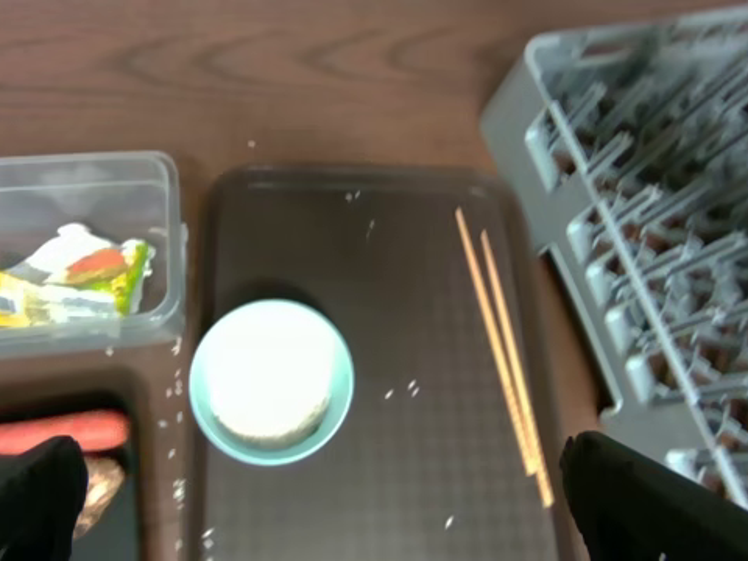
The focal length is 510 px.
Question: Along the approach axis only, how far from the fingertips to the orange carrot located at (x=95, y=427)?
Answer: approximately 21.3 centimeters

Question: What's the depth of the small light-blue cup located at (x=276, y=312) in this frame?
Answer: approximately 40.0 centimeters

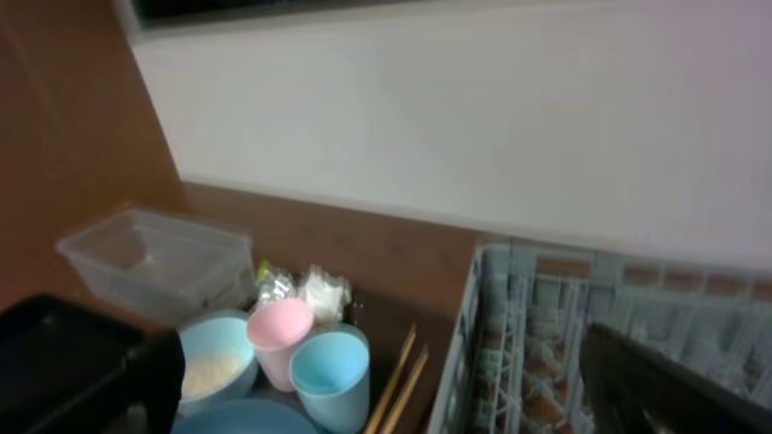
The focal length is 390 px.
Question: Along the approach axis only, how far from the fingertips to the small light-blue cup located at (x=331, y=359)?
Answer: approximately 23.9 centimeters

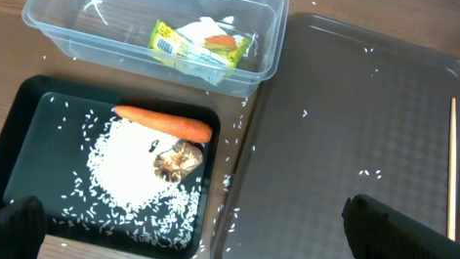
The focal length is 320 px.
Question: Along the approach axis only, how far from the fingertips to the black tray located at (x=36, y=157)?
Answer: approximately 27.2 centimeters

